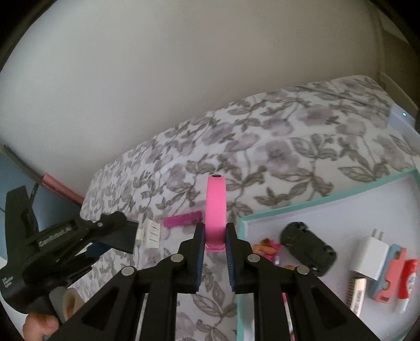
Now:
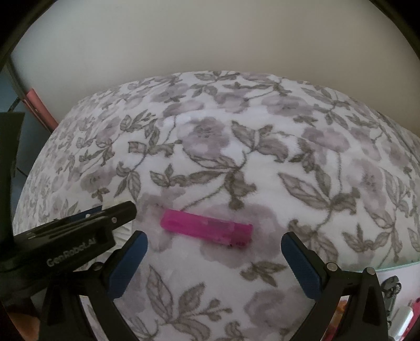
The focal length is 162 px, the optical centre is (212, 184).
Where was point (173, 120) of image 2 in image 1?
[160, 172]
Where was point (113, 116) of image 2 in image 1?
[126, 180]
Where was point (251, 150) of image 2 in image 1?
[196, 174]
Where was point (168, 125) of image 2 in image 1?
[158, 176]
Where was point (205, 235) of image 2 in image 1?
[181, 222]
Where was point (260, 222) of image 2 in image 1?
[203, 208]
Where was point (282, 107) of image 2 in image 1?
[213, 137]
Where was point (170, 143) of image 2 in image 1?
[161, 186]
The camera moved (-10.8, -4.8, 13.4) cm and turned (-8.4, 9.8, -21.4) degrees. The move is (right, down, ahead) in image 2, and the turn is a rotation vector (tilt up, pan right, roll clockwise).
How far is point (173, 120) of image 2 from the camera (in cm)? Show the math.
Same point in image 1: (160, 172)
Lens distortion: too large to triangulate
Depth ≈ 21.8 cm
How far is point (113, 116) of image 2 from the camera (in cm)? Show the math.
Same point in image 1: (126, 180)
Lens distortion: too large to triangulate
Depth ≈ 27.4 cm
